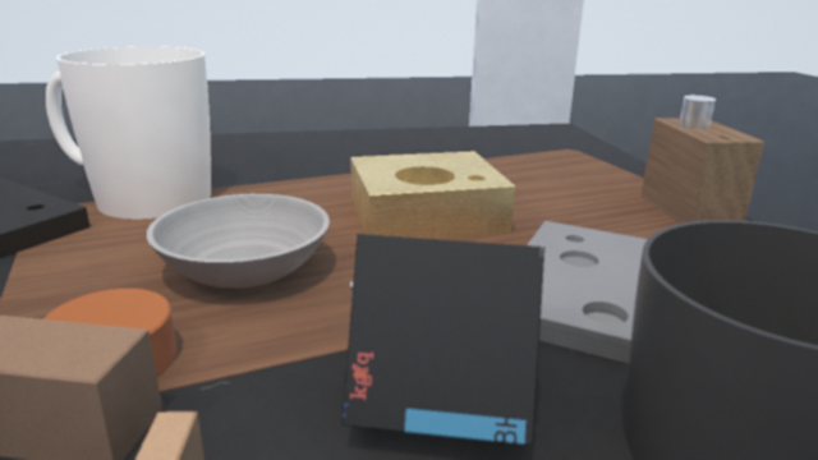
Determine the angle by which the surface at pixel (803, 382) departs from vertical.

2°.

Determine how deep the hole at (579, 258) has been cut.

0.4 centimeters.

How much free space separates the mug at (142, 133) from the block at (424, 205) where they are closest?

10.7 centimeters.

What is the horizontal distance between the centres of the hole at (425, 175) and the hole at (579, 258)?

12.3 centimeters.

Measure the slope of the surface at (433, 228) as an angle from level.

90°.

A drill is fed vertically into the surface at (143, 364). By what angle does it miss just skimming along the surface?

0°.

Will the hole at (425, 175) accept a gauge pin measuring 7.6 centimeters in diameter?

No.

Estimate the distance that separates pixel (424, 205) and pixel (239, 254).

12.2 centimeters.

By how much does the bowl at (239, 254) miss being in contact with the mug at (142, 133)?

5.8 centimeters.

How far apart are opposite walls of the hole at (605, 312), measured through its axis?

2.2 centimeters.

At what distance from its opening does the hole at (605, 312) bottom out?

0.7 centimeters.

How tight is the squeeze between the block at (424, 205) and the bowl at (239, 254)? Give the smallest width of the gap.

3.2 centimeters.

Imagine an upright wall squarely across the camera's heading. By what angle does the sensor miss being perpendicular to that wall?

67°.

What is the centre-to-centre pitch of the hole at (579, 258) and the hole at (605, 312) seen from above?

6.1 centimeters.

